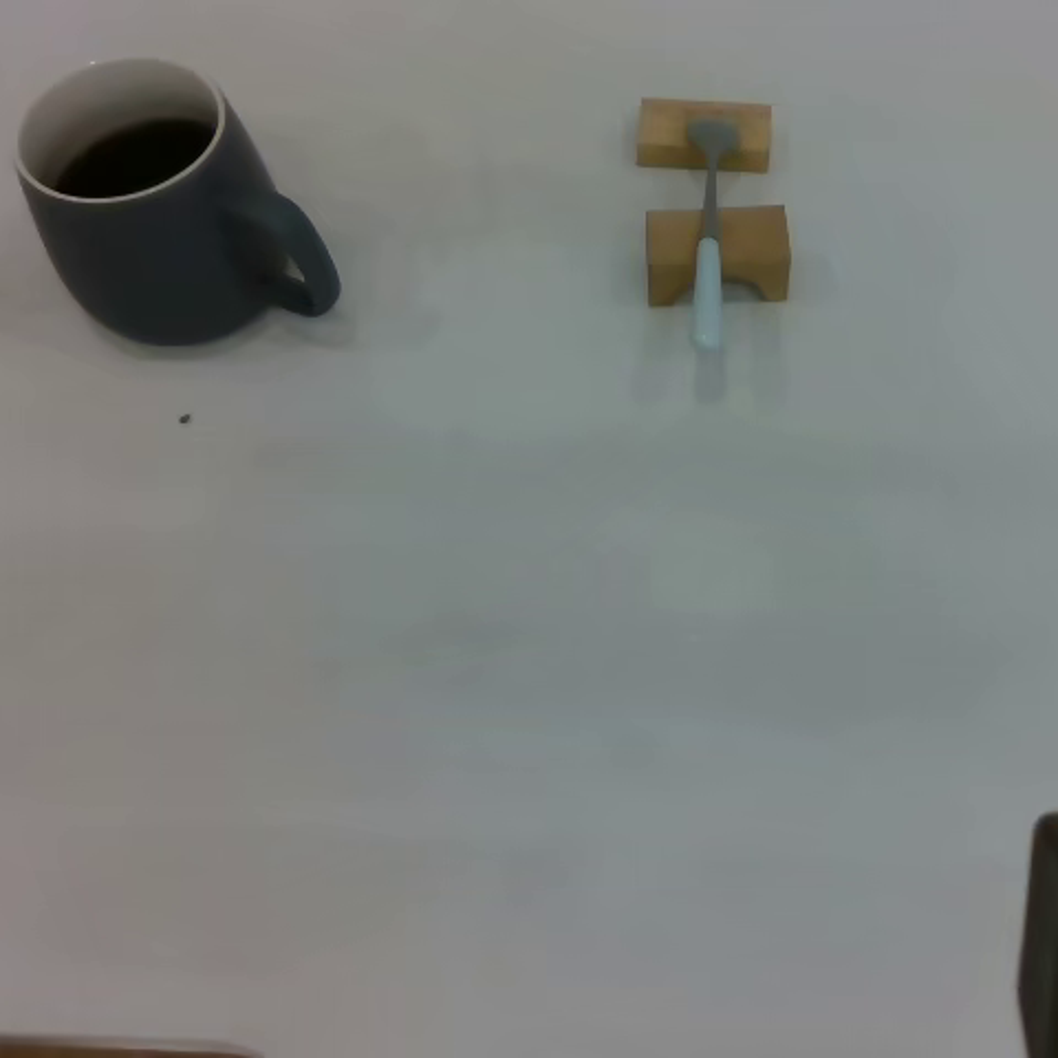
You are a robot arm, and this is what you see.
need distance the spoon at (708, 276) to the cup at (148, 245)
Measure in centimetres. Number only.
21.9
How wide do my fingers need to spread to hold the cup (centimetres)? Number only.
9.5
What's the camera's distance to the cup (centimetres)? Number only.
51.7
